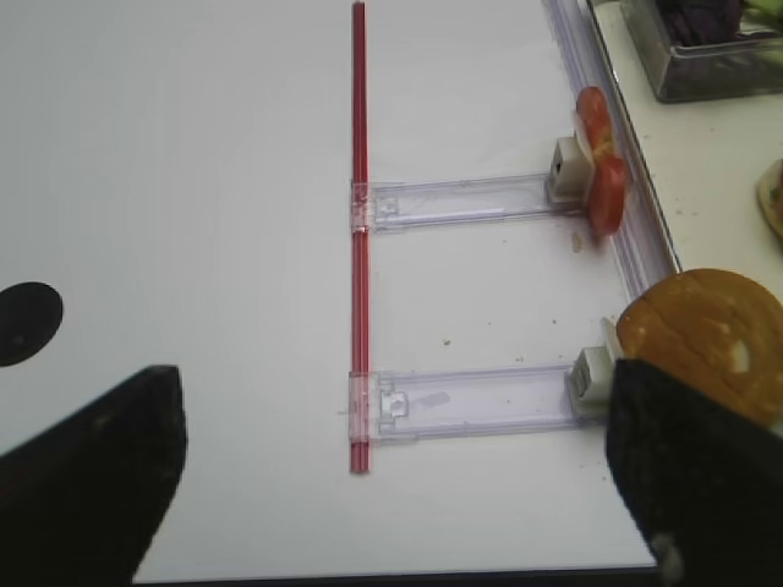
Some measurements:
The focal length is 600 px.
**Estimate depth: the tomato slice seen at (607, 190). Give it in cm. Leave out the unit.**
33.7

**Next: overall length of the tomato slice seen at (607, 190). Give it in cm. Leave out the unit.**
4.7

